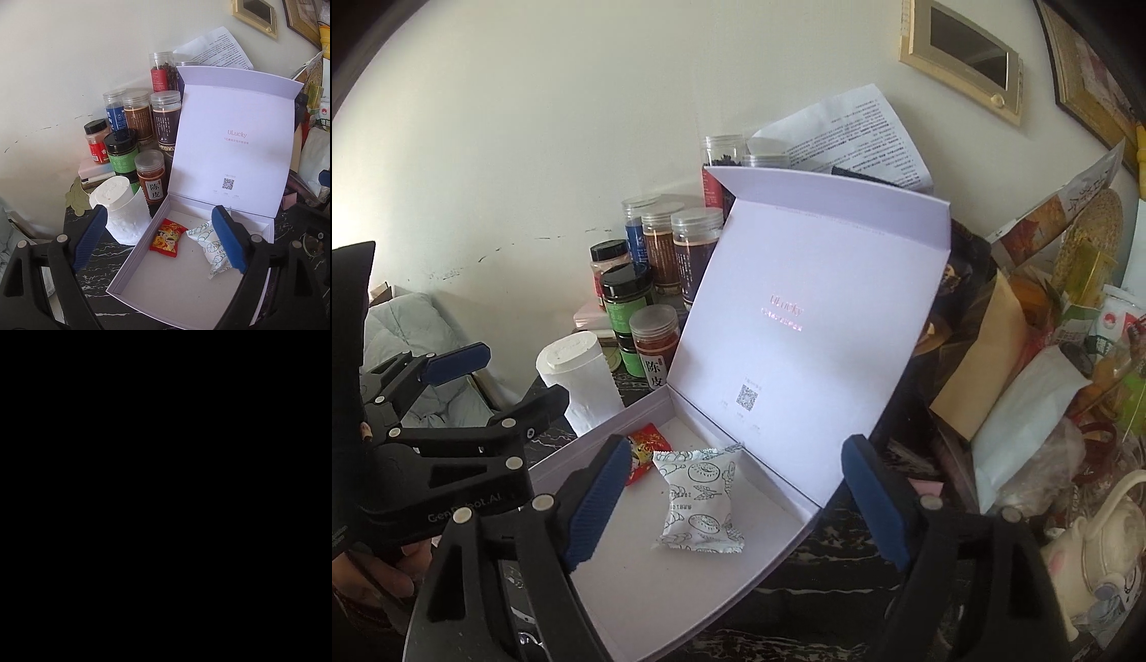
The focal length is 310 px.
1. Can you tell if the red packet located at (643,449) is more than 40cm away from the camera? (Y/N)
N
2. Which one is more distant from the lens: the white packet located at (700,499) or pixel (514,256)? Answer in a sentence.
Depth comparison of the white packet located at (700,499) and pixel (514,256): the farther is pixel (514,256).
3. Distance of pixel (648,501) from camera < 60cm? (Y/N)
Y
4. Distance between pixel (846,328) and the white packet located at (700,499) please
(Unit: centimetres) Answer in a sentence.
The segment joining pixel (846,328) and the white packet located at (700,499) has a length of 18.8cm.
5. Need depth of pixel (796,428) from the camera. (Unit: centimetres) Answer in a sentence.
The distance from the camera to pixel (796,428) is 25.3cm.
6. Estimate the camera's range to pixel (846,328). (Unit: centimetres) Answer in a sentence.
The scene depth at pixel (846,328) is 23.2cm.
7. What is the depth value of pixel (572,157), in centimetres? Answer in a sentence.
Seen from the camera, pixel (572,157) lies at a depth of 38.3cm.
